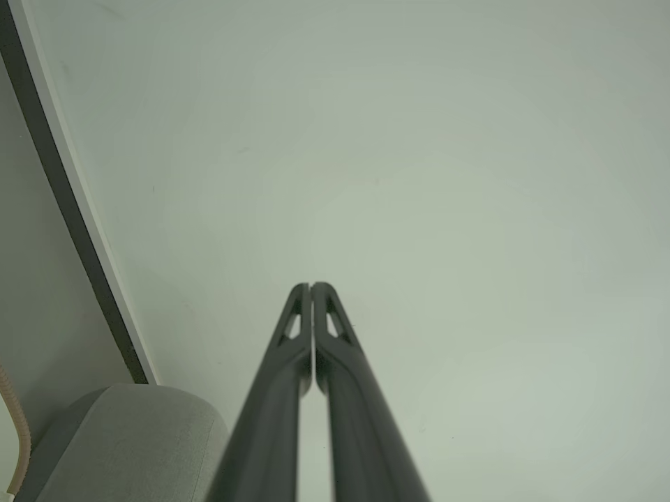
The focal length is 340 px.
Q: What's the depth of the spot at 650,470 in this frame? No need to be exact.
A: around 121 centimetres
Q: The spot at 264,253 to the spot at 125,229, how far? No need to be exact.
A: around 29 centimetres
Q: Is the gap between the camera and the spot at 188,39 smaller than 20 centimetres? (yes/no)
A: no
